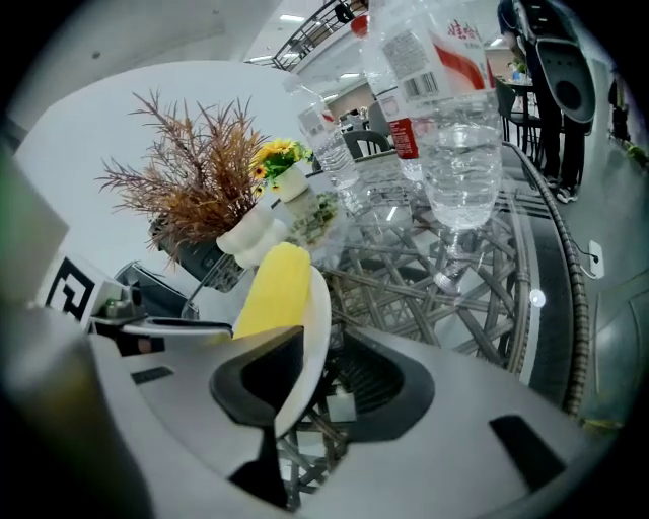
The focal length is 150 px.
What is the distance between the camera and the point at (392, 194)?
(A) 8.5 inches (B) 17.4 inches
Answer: (A) 8.5 inches
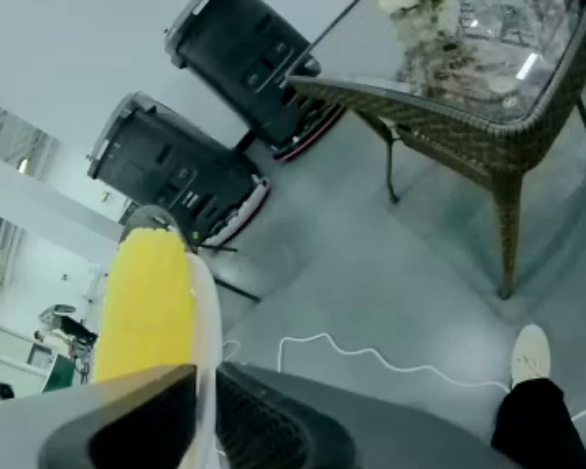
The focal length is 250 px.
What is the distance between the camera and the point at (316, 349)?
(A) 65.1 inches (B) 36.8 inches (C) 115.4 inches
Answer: (B) 36.8 inches
